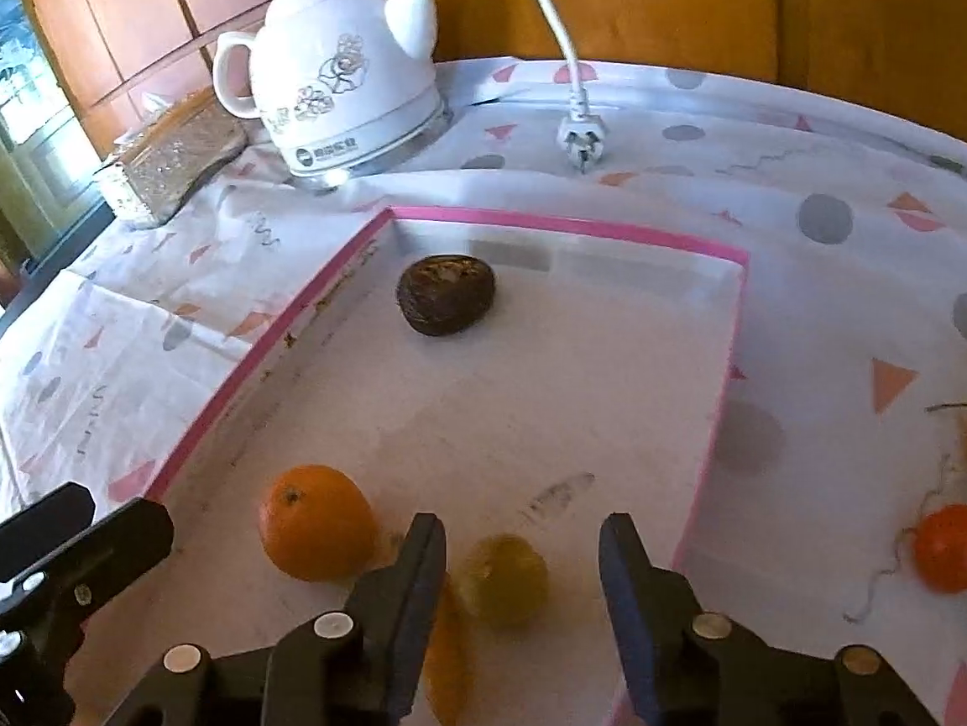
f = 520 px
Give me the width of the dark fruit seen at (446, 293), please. About 4.3 cm.
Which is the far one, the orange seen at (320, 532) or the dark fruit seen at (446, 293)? The dark fruit, by depth.
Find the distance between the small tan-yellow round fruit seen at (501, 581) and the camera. About 13.4 cm from the camera.
